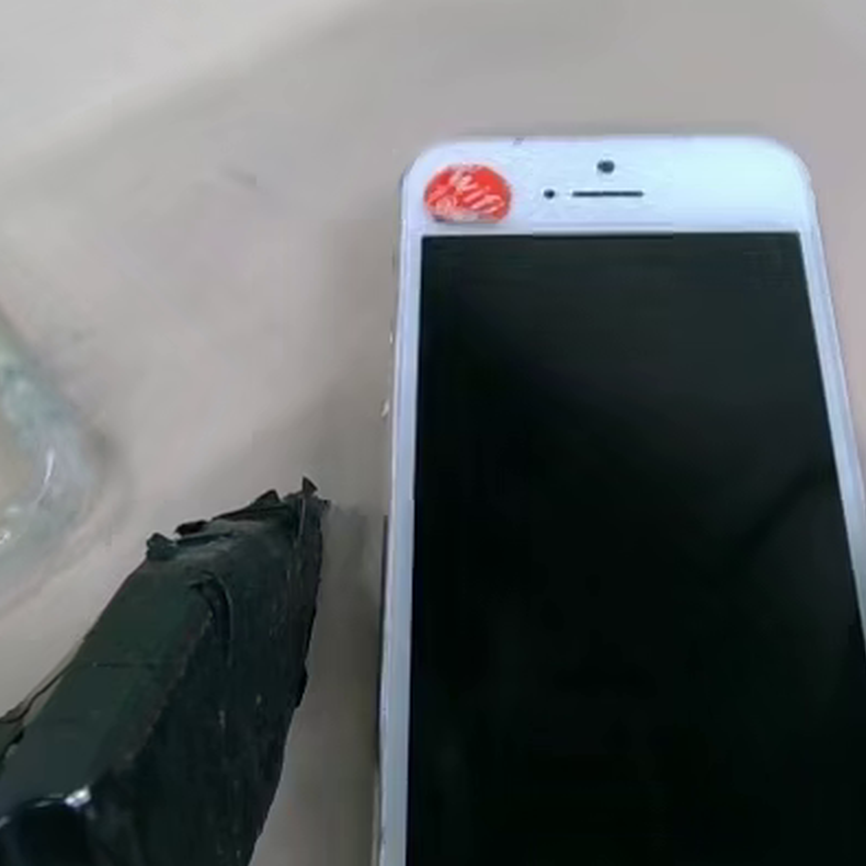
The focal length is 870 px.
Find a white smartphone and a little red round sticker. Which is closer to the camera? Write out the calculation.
White smartphone: at (612, 766), depth ≈ 8.9 cm
Little red round sticker: at (461, 191), depth ≈ 12.1 cm
Compare the depths: 8.9 < 12.1
Closer: white smartphone
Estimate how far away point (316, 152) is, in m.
0.133
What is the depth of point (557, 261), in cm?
11.7
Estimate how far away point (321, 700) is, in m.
0.097
